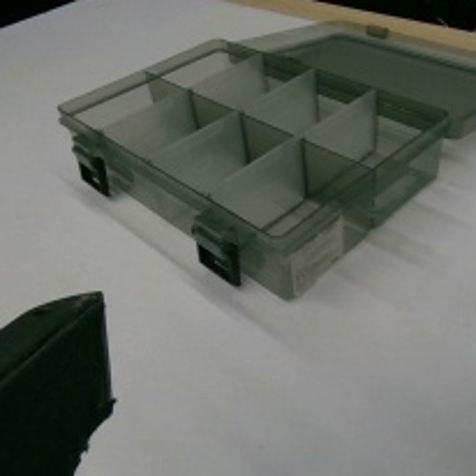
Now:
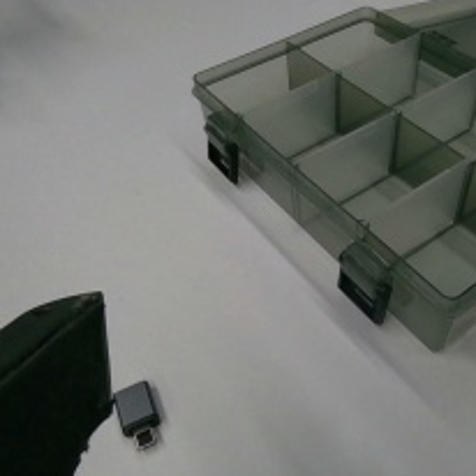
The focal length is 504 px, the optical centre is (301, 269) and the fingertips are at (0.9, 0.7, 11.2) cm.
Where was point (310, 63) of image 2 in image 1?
[168, 87]
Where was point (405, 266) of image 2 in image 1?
[243, 223]
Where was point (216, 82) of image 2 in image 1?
[83, 110]
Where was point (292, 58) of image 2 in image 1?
[153, 86]
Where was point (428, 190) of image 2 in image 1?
[264, 164]
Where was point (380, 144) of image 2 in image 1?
[230, 142]
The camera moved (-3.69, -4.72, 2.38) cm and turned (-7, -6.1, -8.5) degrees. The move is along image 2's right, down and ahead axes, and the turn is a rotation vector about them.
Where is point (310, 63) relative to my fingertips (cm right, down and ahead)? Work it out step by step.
In image 1: (168, 87)
Lens distortion: small
With the camera's turn undone = (168, 87) rotated by (7, 6.1, 8.5) degrees = (252, 4)
Parallax in y = 4 - 63 = -59 px
Pixels from centre = 4 - 269 = -265 px
Depth = (focal length * move down - pixels from centre * move ahead) / parallax = (504 * (-4.72) - (-265) * 2.38) / (-59) = (-2378.88 - (-630.7)) / (-59) = -1748.18 / (-59) = 29.6 cm
Right of the camera = (x - centre x) * depth / focal length = (310 - 301) * 29.6 / 504 = 0.5 cm
Down from the camera = (y - centre y) * depth / focal length = (63 - 269) * 29.6 / 504 = -12.1 cm
Offset = (right, down, depth) - fingertips = (0.5, -12.1, 29.6) - (0.9, 0.7, 11.2) = (-0.4, -12.8, 18.4) cm
Between the fingers? no
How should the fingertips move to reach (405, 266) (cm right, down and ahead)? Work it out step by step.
In image 1: (243, 223)
Lens distortion: small
With the camera's turn undone = (243, 223) rotated by (7, 6.1, 8.5) degrees = (308, 156)
Parallax in y = 156 - 266 = -110 px
Pixels from centre = 156 - 269 = -113 px
Depth = (focal length * move down - pixels from centre * move ahead) / parallax = (504 * (-4.72) - (-113) * 2.38) / (-110) = (-2378.88 - (-268.94)) / (-110) = -2109.94 / (-110) = 19.2 cm
Right of the camera = (x - centre x) * depth / focal length = (405 - 301) * 19.2 / 504 = 4.0 cm
Down from the camera = (y - centre y) * depth / focal length = (266 - 269) * 19.2 / 504 = -0.1 cm
Offset = (right, down, depth) - fingertips = (4.0, -0.1, 19.2) - (0.9, 0.7, 11.2) = (3.1, -0.8, 8.0) cm
Between the fingers? no
